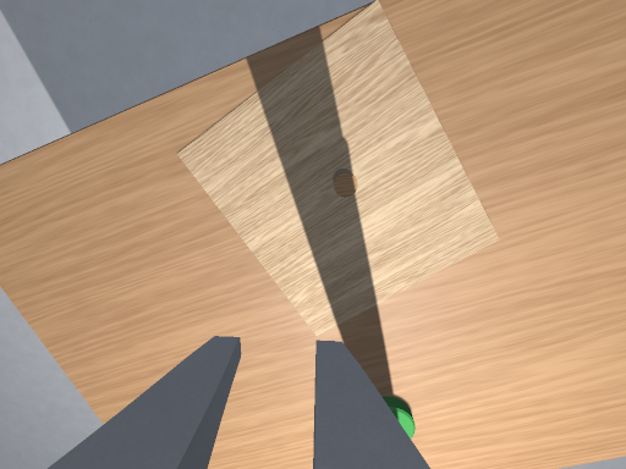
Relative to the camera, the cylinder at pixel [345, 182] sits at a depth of 314 mm.
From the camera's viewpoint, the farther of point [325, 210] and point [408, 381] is point [408, 381].
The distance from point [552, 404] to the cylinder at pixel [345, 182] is 486 mm.
